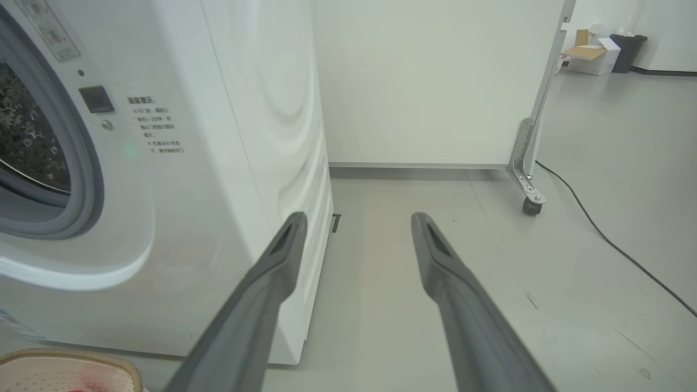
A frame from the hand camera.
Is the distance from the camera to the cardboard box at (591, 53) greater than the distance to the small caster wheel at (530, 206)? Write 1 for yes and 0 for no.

1

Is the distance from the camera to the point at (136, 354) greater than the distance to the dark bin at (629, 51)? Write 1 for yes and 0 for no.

0

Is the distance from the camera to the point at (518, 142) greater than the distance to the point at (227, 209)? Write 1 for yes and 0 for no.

1

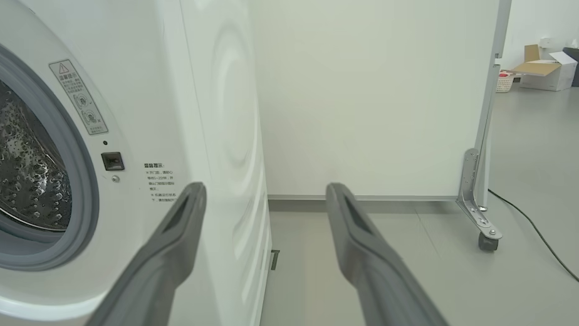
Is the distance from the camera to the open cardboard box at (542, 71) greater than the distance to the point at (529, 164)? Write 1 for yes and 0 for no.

1

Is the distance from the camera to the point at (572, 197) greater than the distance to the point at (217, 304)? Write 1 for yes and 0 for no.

1

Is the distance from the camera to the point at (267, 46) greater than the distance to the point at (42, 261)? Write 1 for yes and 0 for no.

1

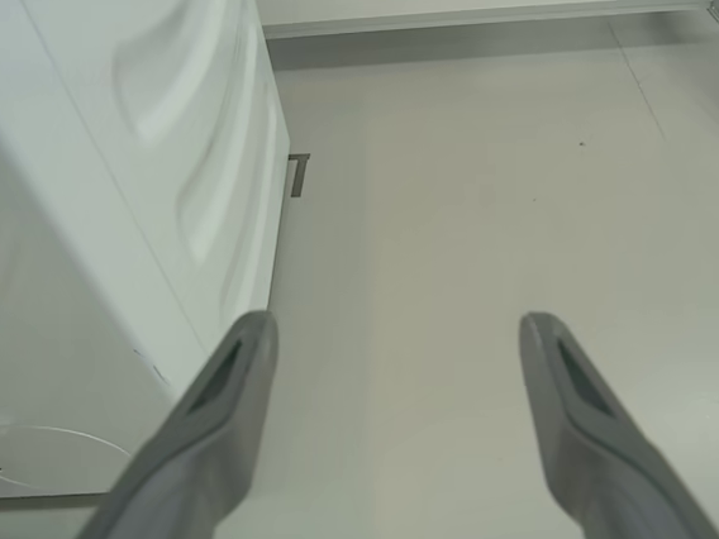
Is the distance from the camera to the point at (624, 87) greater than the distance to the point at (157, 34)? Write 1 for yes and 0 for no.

1

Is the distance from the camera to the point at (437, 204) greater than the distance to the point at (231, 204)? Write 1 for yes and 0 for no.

1

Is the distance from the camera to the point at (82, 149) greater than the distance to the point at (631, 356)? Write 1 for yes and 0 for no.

0

